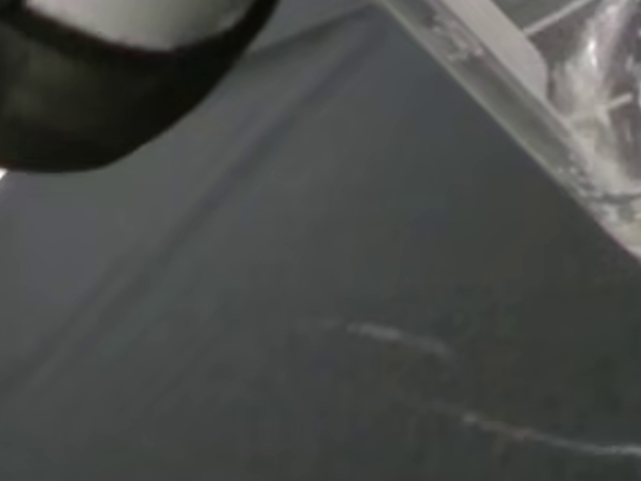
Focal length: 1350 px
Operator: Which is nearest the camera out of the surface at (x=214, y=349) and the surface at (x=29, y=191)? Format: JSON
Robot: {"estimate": "surface at (x=214, y=349)"}
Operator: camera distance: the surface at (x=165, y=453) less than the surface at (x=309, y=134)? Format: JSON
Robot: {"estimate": true}
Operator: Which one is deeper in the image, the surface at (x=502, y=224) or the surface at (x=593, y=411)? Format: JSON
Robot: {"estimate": "surface at (x=502, y=224)"}
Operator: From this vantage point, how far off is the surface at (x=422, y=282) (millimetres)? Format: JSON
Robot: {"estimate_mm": 297}
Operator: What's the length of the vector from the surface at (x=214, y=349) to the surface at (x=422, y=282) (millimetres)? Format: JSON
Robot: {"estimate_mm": 65}
